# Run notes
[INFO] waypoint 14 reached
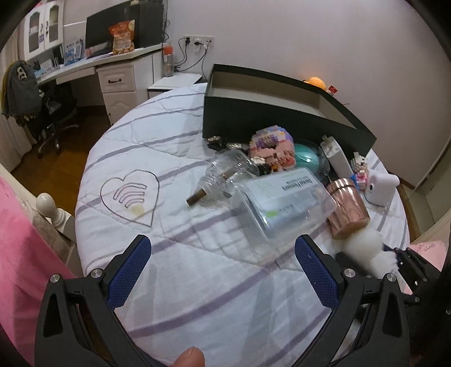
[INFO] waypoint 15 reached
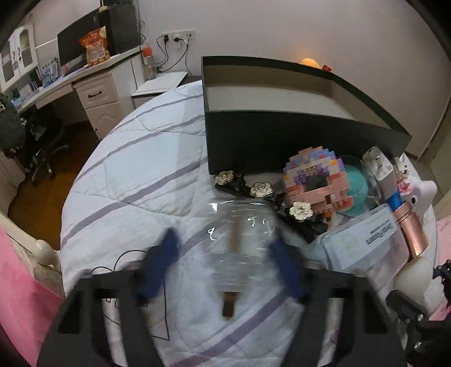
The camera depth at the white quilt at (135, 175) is 6 inches.
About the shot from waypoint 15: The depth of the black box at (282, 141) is 5 inches.
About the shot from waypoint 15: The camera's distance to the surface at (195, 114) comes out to 8 inches.
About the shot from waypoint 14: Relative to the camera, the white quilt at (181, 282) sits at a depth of 4 inches.
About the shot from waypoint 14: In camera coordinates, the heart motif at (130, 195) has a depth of 6 inches.
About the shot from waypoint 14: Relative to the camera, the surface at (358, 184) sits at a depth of 8 inches.
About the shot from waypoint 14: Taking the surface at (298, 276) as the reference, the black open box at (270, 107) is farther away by 2 inches.
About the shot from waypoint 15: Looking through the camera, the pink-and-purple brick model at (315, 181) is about 4 inches away.
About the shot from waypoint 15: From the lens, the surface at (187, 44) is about 36 inches away.
